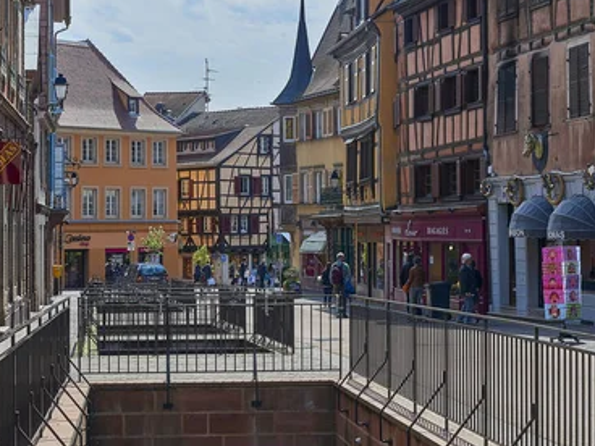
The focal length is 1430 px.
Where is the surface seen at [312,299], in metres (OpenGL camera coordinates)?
(0.21, -1.06, -19.83)

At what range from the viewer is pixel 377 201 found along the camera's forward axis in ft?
164

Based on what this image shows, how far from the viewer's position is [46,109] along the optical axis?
4476 centimetres

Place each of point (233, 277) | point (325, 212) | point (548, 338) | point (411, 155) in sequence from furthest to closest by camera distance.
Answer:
point (233, 277)
point (325, 212)
point (411, 155)
point (548, 338)

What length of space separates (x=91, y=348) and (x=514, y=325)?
31.7 feet

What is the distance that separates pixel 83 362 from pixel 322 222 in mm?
42624

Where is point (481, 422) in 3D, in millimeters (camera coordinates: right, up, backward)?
(1422, -1547, -11105)

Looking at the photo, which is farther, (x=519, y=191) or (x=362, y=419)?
(x=519, y=191)

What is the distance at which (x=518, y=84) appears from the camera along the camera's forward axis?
35119mm

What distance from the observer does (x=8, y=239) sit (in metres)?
31.2

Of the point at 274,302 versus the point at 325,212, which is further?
the point at 325,212

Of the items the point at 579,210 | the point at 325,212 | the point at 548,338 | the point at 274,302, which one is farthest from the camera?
the point at 325,212

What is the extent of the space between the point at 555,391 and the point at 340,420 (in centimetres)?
723

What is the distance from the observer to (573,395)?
889 cm

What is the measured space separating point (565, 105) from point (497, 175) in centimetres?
476

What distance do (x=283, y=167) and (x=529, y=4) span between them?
38.8 m

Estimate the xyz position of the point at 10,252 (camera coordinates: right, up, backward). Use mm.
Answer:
(-6296, -656, -31491)

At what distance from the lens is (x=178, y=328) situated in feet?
59.2

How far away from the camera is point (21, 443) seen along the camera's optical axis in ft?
35.5

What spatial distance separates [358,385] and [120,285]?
21401 mm

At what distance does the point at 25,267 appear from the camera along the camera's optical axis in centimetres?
3589

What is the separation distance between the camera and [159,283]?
36.3 metres

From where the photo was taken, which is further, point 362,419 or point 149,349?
point 149,349
